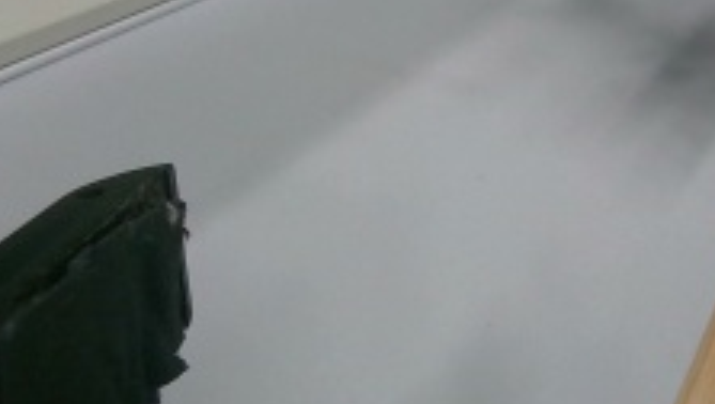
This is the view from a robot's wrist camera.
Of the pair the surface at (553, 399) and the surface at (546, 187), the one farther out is the surface at (546, 187).
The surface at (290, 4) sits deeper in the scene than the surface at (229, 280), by 9.0 cm.
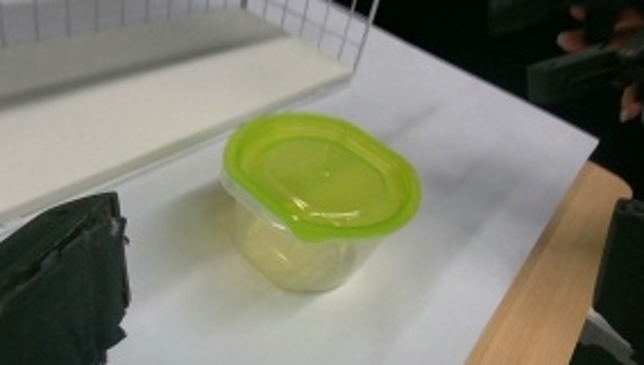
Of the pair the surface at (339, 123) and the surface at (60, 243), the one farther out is the surface at (339, 123).
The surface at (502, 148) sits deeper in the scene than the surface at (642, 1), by 17.9 cm.
